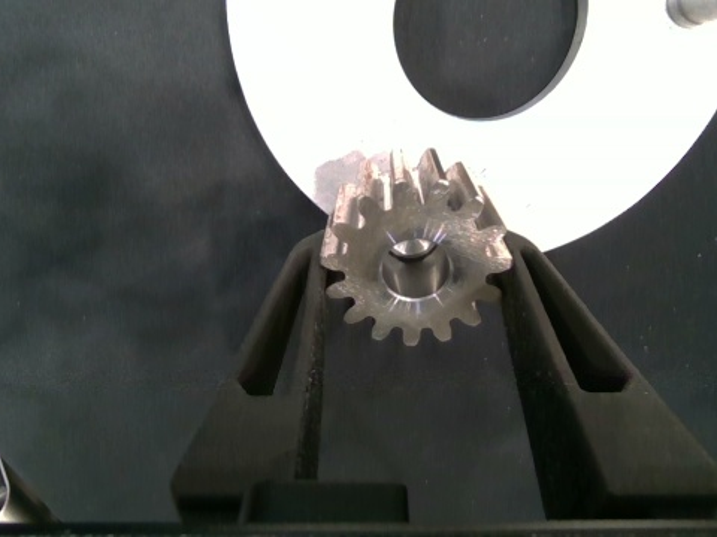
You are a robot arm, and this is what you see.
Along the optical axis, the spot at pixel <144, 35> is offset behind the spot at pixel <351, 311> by 0.9 inches.
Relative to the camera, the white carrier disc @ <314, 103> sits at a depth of 5.3 inches.
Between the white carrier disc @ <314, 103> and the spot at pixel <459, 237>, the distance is 2.3 inches.
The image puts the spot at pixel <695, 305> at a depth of 6.4 inches.
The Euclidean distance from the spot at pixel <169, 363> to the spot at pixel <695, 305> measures 7.4 inches.
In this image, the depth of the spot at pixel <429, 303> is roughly 4.4 inches.
